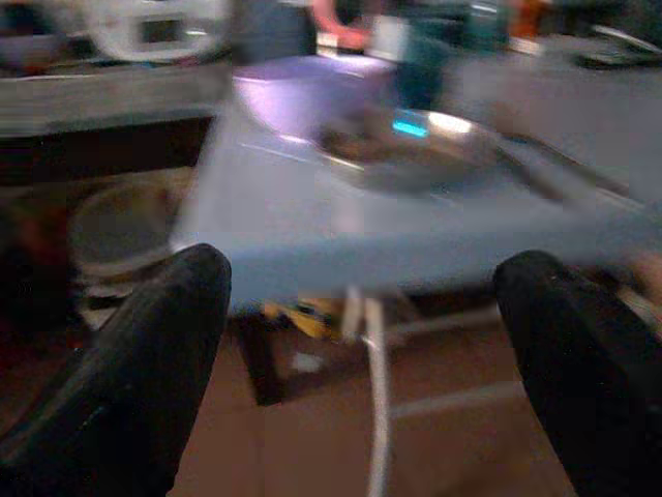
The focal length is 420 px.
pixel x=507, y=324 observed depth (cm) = 10
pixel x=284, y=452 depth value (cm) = 88
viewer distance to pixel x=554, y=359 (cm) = 8
